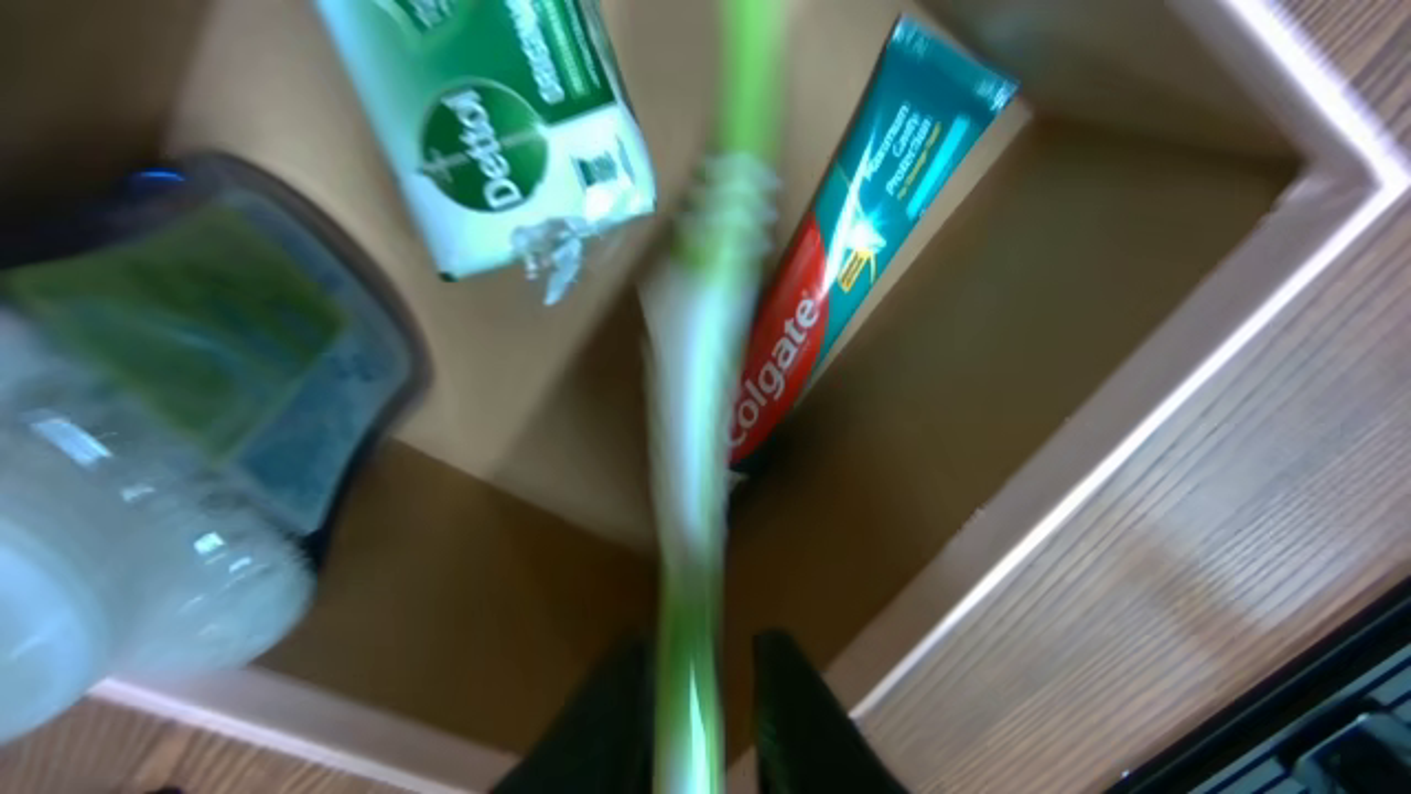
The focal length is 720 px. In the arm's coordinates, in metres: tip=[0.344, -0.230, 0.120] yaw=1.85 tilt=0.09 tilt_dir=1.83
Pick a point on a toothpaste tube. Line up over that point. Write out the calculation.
Toothpaste tube: at (869, 243)
Where the gripper would land: (670, 330)
Gap right in the image ≈ 0.054 m
Gap up in the image ≈ 0.025 m
Image right, in the arm's axes = (cos(yaw), sin(yaw)) = (cos(1.85), sin(1.85)) = (-0.276, 0.961)
Image up, in the arm's axes = (-sin(yaw), cos(yaw)) = (-0.961, -0.276)
Move = gap right × image right + gap up × image up = 0.054 × (-0.276, 0.961) + 0.025 × (-0.961, -0.276) = (-0.039, 0.045) m
Target = tip + move = (0.344, -0.230) + (-0.039, 0.045) = (0.305, -0.185) m
Distance to move = √((-0.039)² + 0.045²) = 0.060 m
Lined up to begin with (within 0.02 m)? 0.060 ≥ 0.02, so no
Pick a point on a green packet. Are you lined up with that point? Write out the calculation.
Green packet: at (497, 133)
Where the gripper would land: (670, 330)
Gap right in the image ≈ -0.037 m
Gap up in the image ≈ 0.055 m
Image right, in the arm's axes = (cos(yaw), sin(yaw)) = (cos(1.85), sin(1.85)) = (-0.276, 0.961)
Image up, in the arm's axes = (-sin(yaw), cos(yaw)) = (-0.961, -0.276)
Move = gap right × image right + gap up × image up = -0.037 × (-0.276, 0.961) + 0.055 × (-0.961, -0.276) = (-0.043, -0.051) m
Target = tip + move = (0.344, -0.230) + (-0.043, -0.051) = (0.301, -0.281) m
Distance to move = √((-0.043)² + (-0.051)²) = 0.067 m
Lined up (within 0.02 m)? 0.067 ≥ 0.02, so no
